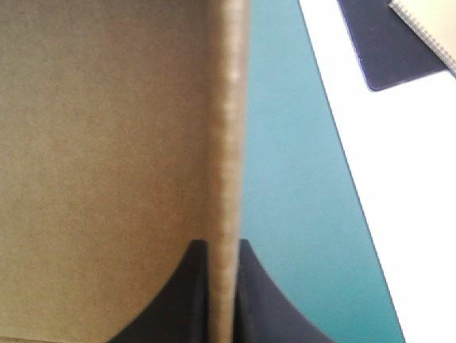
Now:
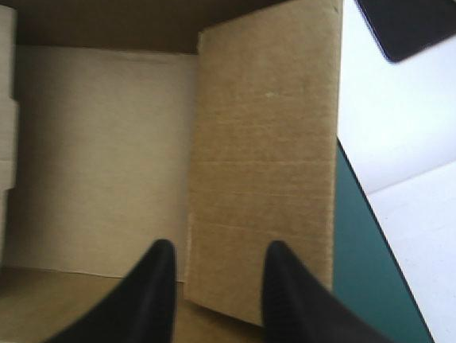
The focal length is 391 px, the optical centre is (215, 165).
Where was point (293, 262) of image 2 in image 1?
on the gripper
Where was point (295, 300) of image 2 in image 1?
on the gripper
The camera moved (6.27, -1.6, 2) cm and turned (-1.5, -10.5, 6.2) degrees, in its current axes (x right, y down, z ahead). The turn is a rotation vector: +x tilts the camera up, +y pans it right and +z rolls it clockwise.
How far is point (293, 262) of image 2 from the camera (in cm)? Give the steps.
In image 1: it moves with the camera, so can't triangulate
Estimated depth: about 10.3 cm
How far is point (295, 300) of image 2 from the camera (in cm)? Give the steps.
In image 1: it moves with the camera, so can't triangulate
Estimated depth: about 8.5 cm
